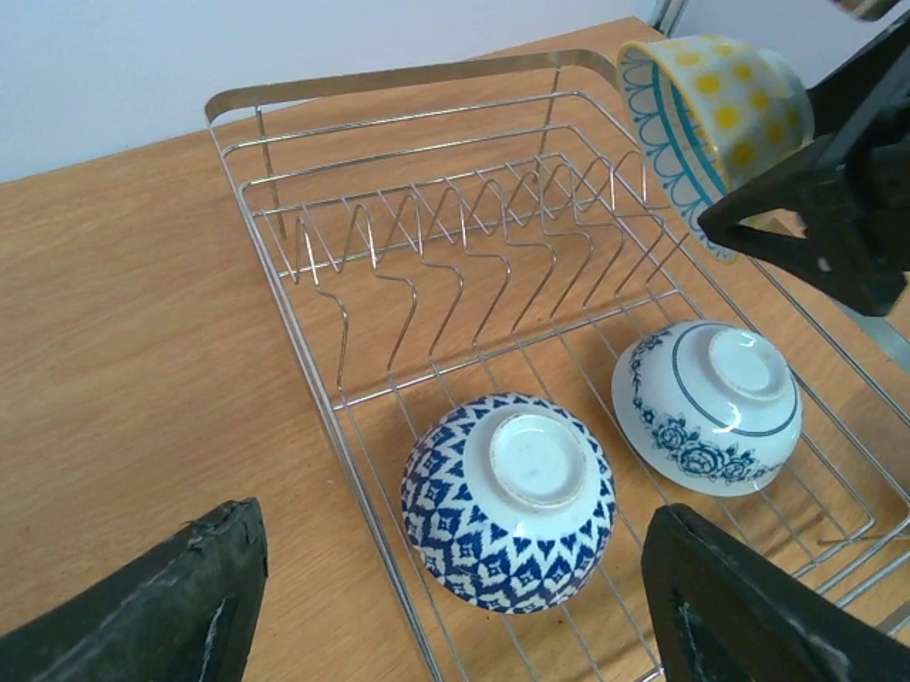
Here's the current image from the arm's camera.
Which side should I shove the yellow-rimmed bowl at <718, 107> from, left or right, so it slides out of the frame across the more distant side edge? Right
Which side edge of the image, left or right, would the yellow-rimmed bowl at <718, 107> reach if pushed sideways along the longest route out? Left
